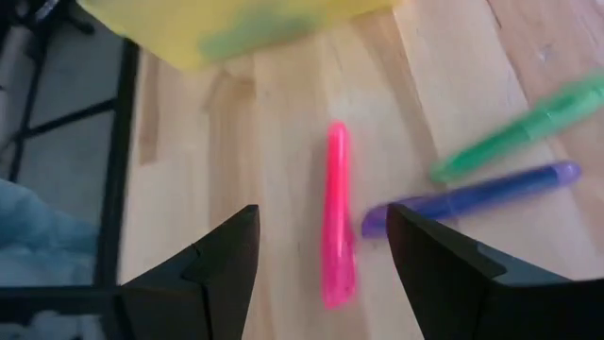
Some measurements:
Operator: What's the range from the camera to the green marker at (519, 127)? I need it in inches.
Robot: 5.3 in
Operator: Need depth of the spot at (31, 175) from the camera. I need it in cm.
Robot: 159.8 cm
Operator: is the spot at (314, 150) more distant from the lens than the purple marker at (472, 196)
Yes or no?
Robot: Yes
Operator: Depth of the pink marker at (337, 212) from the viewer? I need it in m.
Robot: 0.147 m
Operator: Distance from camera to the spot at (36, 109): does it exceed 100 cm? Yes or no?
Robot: Yes
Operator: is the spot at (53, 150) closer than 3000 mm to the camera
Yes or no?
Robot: Yes
